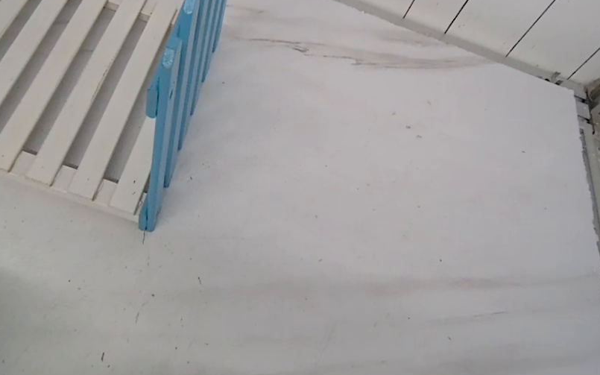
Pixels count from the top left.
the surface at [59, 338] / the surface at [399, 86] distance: 389 mm.
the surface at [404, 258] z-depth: 425 mm.
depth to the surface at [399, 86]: 533 mm.
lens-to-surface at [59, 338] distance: 307 mm.
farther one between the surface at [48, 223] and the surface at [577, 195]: The surface at [577, 195].
